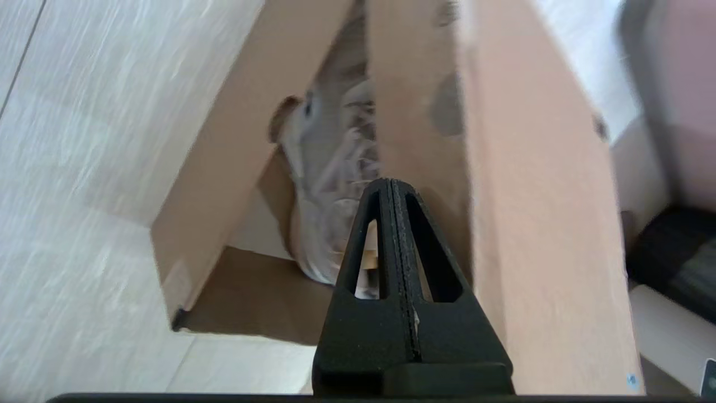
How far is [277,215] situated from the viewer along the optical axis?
34.2 centimetres

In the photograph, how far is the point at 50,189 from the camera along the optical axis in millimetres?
248

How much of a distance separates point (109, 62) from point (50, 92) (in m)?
0.038

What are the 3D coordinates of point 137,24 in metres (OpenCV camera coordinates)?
(-0.137, -0.114, 0.226)

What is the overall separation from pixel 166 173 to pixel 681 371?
102.3cm

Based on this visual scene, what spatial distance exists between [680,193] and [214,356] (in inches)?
42.84

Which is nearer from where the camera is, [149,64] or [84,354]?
[149,64]

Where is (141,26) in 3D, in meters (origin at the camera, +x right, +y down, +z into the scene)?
(-0.136, -0.114, 0.228)

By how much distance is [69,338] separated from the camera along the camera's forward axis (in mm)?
310

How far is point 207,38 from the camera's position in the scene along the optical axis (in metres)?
0.251

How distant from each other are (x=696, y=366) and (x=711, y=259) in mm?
261

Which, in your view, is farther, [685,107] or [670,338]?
[670,338]

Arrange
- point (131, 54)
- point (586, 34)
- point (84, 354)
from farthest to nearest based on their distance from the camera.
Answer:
point (586, 34)
point (84, 354)
point (131, 54)

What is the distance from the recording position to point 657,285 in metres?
0.901

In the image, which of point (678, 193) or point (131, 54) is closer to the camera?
point (131, 54)

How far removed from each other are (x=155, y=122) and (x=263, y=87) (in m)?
0.097

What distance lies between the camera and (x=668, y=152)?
73.2 centimetres

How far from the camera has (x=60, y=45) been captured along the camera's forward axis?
212mm

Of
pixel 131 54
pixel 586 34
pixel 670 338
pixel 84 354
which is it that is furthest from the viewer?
pixel 670 338

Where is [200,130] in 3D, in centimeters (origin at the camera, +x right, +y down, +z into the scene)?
(-12.0, -5.9, 27.9)

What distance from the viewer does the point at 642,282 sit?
3.044ft

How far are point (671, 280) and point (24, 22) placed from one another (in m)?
1.204

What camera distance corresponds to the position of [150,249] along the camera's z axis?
0.309 m
